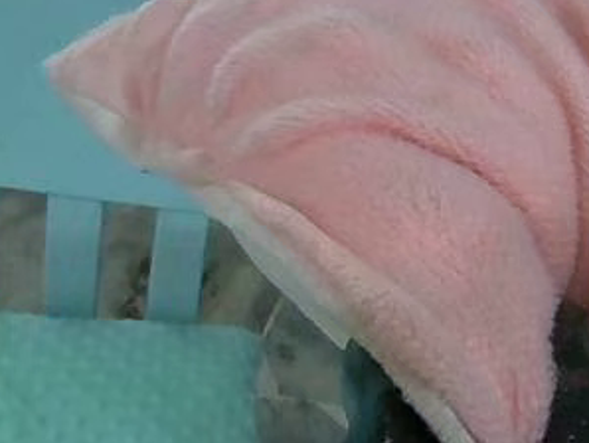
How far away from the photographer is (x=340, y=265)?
0.072 m

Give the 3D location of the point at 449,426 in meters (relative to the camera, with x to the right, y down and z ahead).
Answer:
(0.012, 0.016, 0.062)

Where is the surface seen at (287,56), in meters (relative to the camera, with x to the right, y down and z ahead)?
(-0.001, -0.020, 0.101)

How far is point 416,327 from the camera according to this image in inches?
2.59

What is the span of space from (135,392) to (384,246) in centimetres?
65.3

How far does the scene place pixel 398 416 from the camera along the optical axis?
0.214 feet

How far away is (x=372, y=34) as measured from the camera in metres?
0.100

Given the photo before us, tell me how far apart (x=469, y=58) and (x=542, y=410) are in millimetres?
49

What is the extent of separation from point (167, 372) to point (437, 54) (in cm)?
65.1

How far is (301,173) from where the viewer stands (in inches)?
3.30

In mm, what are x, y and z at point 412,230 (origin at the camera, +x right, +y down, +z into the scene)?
(11, 1, 73)

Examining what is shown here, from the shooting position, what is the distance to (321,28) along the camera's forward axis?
0.102 meters

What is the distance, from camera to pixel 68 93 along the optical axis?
15.5 centimetres

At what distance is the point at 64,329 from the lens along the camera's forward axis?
74.0 centimetres

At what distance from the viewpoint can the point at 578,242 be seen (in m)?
0.094

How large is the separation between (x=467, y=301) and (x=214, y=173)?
3.9cm

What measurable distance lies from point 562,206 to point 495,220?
0.055ft
